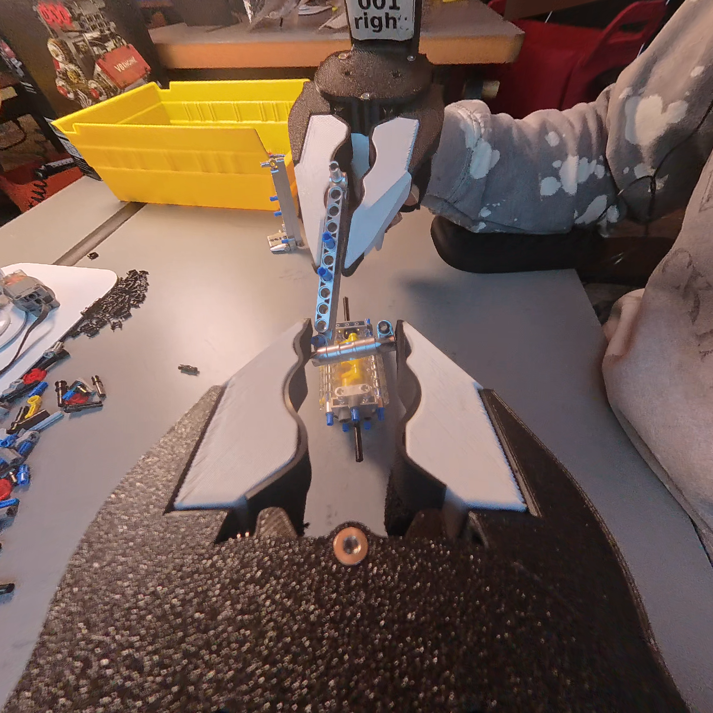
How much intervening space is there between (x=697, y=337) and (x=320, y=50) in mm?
631

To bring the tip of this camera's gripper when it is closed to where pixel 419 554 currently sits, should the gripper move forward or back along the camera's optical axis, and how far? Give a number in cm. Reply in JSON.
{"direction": "back", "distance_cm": 10.2}

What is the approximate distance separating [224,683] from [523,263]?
1.206 feet

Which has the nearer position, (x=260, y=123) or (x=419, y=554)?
(x=419, y=554)

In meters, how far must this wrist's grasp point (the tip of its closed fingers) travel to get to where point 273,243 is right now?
0.268

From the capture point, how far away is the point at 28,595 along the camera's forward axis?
169 millimetres

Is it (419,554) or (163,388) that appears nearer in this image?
(419,554)

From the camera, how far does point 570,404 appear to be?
0.744 ft

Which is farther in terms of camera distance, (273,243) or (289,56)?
(289,56)

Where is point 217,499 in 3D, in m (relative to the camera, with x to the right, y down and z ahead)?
(-0.029, 0.030, 0.063)

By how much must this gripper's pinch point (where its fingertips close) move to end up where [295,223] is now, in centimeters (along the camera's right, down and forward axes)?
(-7.1, -13.8, 19.2)

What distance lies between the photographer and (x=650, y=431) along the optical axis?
186mm

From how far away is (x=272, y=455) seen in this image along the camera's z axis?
0.072m

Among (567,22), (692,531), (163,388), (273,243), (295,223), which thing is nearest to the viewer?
(692,531)

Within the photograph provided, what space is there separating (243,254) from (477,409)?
357 mm

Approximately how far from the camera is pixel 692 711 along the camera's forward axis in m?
0.134

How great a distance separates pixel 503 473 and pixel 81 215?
2.033 feet

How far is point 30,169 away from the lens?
1.527 m

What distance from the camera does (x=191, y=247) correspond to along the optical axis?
0.379 meters

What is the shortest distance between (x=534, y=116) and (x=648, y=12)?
79.7 cm

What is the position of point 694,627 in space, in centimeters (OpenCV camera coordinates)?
(17.0, 13.6, 15.0)

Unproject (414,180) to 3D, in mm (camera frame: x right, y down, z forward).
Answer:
(35, -106, 180)

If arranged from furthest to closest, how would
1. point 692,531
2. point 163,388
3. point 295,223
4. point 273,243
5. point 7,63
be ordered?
1. point 7,63
2. point 273,243
3. point 295,223
4. point 163,388
5. point 692,531

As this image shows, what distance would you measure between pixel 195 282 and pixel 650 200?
454mm

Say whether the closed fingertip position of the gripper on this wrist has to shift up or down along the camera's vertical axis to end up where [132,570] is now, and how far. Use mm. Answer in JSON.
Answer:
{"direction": "down", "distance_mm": 52}

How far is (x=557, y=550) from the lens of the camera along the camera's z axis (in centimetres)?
5.5

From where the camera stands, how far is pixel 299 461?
7.1 centimetres
